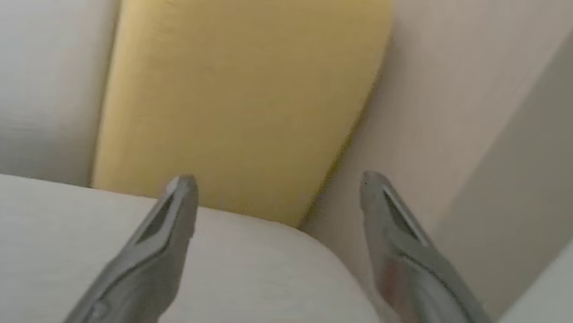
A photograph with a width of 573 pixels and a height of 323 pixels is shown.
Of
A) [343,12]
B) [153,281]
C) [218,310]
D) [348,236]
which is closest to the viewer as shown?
[153,281]

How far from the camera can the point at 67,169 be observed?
0.547 metres

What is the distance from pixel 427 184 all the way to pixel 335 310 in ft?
0.553

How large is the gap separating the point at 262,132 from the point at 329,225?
0.178 meters

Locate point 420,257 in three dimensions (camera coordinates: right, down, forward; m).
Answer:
(0.026, 0.018, 0.080)

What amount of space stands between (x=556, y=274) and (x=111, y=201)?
0.520 m

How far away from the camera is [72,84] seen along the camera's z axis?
618 mm

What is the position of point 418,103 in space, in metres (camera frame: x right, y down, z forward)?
(0.158, -0.069, 0.494)

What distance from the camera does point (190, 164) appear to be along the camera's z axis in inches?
19.80

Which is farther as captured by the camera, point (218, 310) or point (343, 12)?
point (343, 12)

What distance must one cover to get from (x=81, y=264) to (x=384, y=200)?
290 millimetres

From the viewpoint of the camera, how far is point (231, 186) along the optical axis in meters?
0.540

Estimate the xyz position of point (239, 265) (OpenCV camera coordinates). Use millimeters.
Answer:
(-47, 101, 401)

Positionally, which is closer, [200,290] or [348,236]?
[200,290]

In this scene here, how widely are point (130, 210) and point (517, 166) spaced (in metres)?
0.390

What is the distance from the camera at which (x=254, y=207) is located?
1.885 ft

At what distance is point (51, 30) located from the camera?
72.2 centimetres

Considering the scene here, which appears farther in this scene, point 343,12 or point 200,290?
point 343,12

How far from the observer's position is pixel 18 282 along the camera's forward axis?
0.895 ft

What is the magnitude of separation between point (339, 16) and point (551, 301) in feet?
1.404

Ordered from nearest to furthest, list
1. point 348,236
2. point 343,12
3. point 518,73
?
point 518,73
point 343,12
point 348,236

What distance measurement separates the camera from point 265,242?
458 mm

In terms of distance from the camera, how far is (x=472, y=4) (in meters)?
0.453
